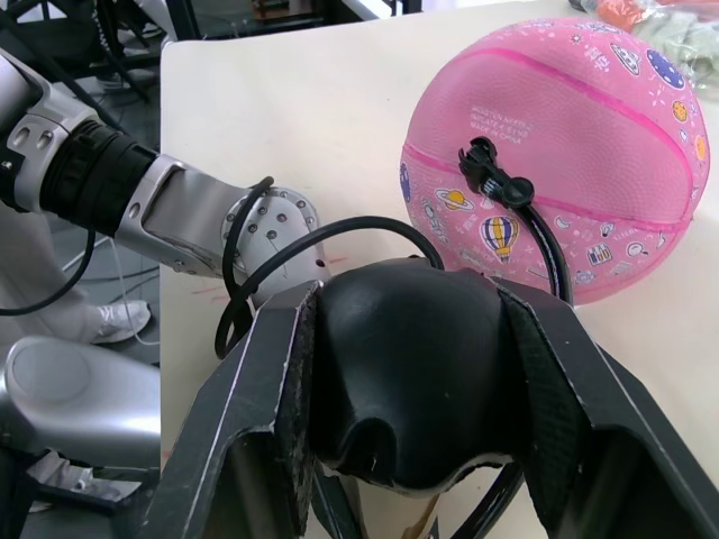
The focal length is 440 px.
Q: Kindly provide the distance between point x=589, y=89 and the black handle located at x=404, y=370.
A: About 20.4 centimetres apart.
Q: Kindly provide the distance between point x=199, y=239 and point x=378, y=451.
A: About 22.6 centimetres apart.
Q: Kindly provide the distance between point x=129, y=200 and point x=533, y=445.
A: About 25.1 centimetres apart.
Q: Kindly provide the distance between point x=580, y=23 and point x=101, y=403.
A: About 47.2 centimetres apart.
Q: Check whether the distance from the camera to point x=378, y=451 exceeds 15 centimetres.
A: No.
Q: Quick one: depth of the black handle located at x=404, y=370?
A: It's roughly 6.9 centimetres from the lens.
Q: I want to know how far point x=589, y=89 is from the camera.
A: That's 21.1 centimetres.
